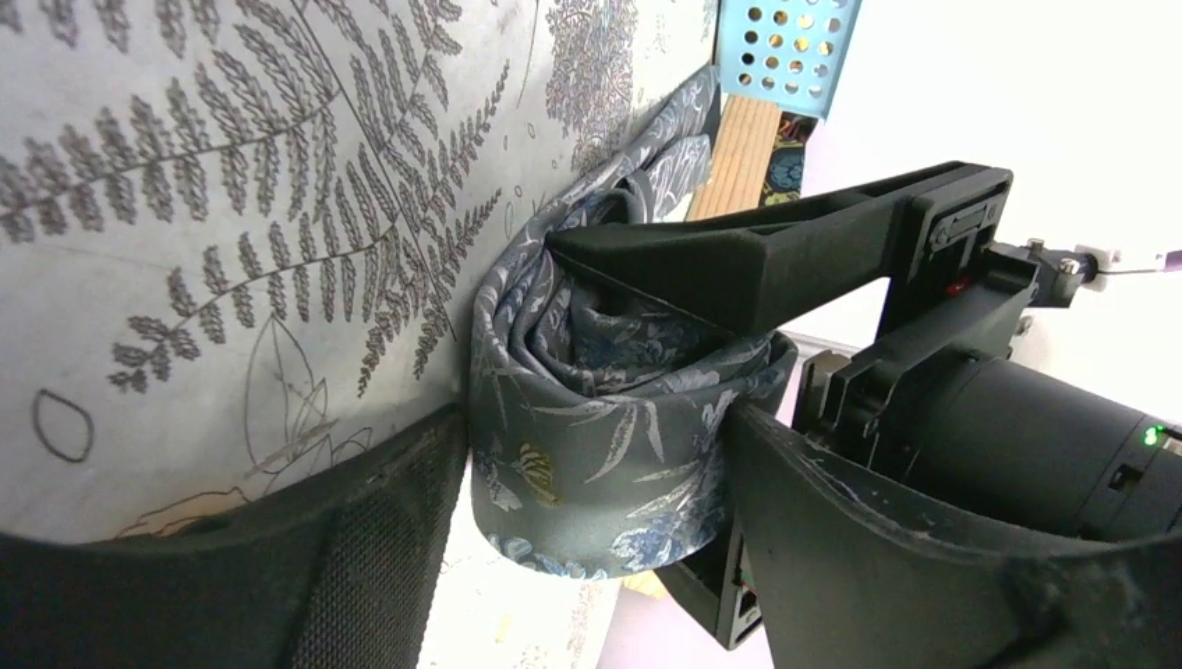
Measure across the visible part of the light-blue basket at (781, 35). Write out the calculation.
Physical size ≈ 8.0 cm
Edges: (717, 59), (843, 59)
Size in pixels = 843 - 717 = 126 px
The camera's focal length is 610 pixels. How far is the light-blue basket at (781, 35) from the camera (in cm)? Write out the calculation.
Depth = focal length · physical size / size in pixels = 610 · 8.0 / 126 = 38.7 cm
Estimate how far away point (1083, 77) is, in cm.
55.9
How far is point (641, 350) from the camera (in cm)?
15.5
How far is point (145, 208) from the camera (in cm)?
6.4
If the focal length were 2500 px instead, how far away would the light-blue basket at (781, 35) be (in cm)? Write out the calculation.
Depth = focal length · physical size / size in pixels = 2500 · 8.0 / 126 = 158.7 cm
